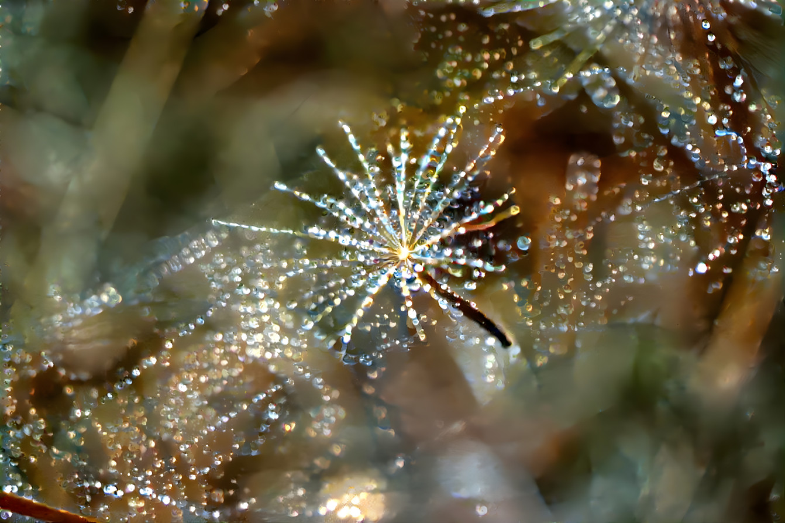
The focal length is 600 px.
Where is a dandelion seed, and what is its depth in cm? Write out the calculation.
Location: (394, 236)
Endpoints: (295, 305), (502, 140)
Apparent size = sqrt((502 - 295)^2 + (305 - 140)^2) = 265 px
Actual size: about 1.1 cm
Depth = focal length * actual size / apparent size = 600 * 1.1 / 265 = 2.5 cm
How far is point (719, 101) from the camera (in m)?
0.03
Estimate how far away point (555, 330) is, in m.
0.03
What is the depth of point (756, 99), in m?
0.03
